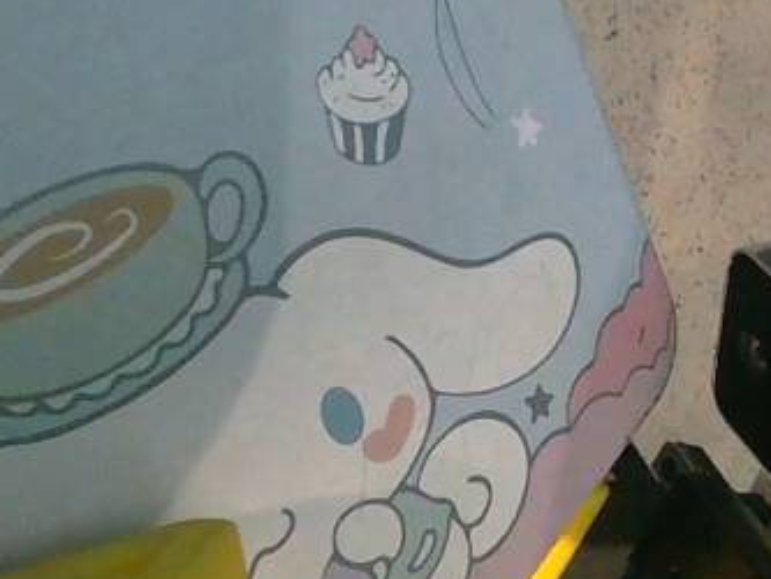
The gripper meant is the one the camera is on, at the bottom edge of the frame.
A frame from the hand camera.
how much sideways and how much vertical for the gripper to target the pastel cartoon-printed tin near 107,79
4.0 cm left and 4.6 cm up
What's the along-axis gap between the gripper tips and the pastel cartoon-printed tin near 107,79?
about 1.8 cm
